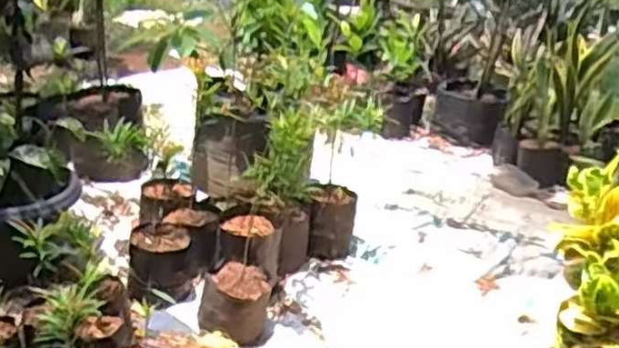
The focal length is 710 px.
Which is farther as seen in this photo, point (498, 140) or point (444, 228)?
point (498, 140)

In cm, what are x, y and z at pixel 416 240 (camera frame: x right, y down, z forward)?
(32.2, 19.9, 212.1)

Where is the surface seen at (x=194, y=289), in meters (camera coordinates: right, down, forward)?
(-0.284, 0.286, 1.750)

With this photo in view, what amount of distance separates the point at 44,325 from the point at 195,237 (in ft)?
1.80

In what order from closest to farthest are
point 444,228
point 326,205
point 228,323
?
point 228,323 < point 326,205 < point 444,228

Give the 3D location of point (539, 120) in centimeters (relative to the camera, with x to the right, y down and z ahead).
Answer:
(85.4, -19.9, 262.8)

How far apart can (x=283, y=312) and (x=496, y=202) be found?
3.186ft

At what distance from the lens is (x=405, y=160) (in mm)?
2726

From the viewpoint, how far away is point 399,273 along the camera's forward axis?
1933 millimetres

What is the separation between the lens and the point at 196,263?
1810 millimetres

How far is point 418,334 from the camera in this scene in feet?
5.61

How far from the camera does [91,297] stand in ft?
4.40

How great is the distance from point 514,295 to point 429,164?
0.93m

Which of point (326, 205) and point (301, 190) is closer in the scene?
point (301, 190)

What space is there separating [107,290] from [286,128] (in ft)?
1.66

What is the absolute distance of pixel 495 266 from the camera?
1983mm

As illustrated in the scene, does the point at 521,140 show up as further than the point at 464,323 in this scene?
Yes

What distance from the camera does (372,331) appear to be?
171.8 cm

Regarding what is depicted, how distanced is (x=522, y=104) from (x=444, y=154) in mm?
345

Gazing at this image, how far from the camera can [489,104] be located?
2.88 metres

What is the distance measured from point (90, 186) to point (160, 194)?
0.51m

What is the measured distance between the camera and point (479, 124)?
2849mm

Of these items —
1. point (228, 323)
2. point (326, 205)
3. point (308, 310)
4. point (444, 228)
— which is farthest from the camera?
point (444, 228)
